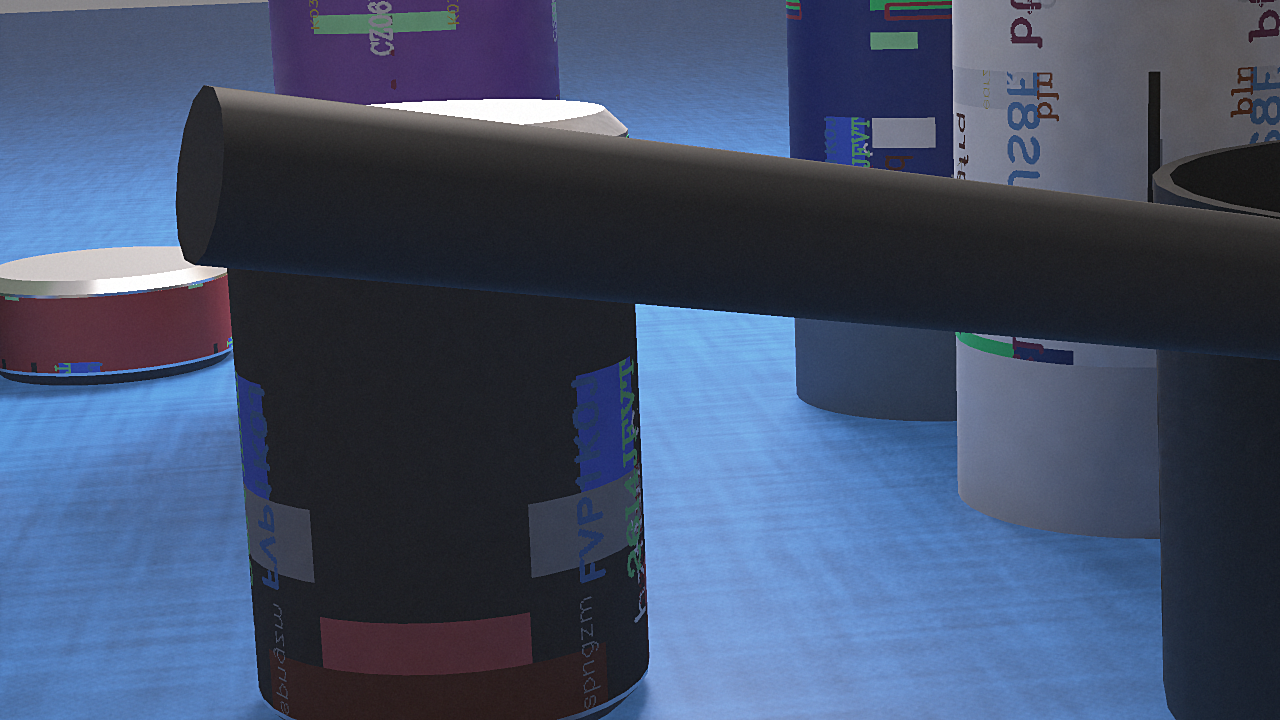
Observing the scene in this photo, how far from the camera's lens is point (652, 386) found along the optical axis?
2.272 feet

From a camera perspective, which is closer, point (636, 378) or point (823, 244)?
point (823, 244)

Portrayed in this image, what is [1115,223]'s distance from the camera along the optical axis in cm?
31.6

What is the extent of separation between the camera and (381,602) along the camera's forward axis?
381 millimetres

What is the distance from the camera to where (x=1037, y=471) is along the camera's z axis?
0.514m

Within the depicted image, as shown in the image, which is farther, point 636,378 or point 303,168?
point 636,378

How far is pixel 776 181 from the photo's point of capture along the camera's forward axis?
29.2cm

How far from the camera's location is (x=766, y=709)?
1.333 ft

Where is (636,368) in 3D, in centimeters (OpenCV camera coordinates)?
(-0.1, 0.2, 40.7)

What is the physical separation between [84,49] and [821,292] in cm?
290.0

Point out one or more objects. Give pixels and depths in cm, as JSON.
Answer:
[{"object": "can", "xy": [111, 316], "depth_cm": 72.2}]

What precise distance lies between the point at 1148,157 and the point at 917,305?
7.97 inches

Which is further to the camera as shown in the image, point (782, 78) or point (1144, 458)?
point (782, 78)

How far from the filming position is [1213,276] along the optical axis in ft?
1.056

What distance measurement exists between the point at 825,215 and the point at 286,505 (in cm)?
13.6

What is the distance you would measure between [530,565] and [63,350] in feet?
1.252

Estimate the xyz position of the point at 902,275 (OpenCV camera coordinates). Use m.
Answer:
(0.036, -0.011, 0.299)

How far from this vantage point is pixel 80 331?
722 millimetres
